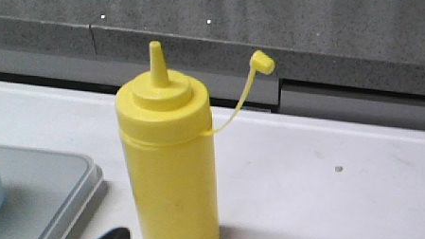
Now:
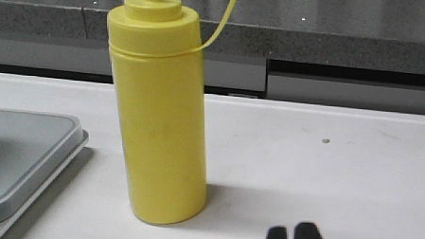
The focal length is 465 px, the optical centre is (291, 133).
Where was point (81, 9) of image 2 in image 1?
[89, 27]
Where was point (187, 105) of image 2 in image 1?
[199, 180]
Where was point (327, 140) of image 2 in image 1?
[341, 168]
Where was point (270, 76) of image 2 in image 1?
[283, 91]
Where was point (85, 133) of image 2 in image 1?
[100, 170]
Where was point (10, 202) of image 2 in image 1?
out of view
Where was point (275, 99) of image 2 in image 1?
[289, 113]
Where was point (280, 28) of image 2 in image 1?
[294, 49]
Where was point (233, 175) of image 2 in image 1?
[246, 215]
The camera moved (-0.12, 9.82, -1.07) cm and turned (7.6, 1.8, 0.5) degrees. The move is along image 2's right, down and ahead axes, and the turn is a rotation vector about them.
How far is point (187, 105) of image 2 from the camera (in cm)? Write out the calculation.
In image 1: (199, 180)
Lens distortion: small
Corrected for the turn = (199, 180) rotated by (-7.6, -1.8, -0.5) degrees = (182, 245)
Shift in y = 245 - 105 = 140 px
Pixels from centre = 245 - 133 = 112 px
Depth = (focal length * move down - pixels from centre * move ahead) / shift = (465 * 9.82 - 112 * (-1.07)) / 140 = (4566.3 - (-119.84)) / 140 = 4686.14 / 140 = 33.5 cm
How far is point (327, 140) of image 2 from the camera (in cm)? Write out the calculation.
In image 1: (341, 168)
Lens distortion: small
Corrected for the turn = (341, 168) rotated by (-7.6, -1.8, -0.5) degrees = (328, 230)
Shift in y = 230 - 140 = 90 px
Pixels from centre = 230 - 133 = 97 px
Depth = (focal length * move down - pixels from centre * move ahead) / shift = (465 * 9.82 - 97 * (-1.07)) / 90 = (4566.3 - (-103.79)) / 90 = 4670.09 / 90 = 51.9 cm
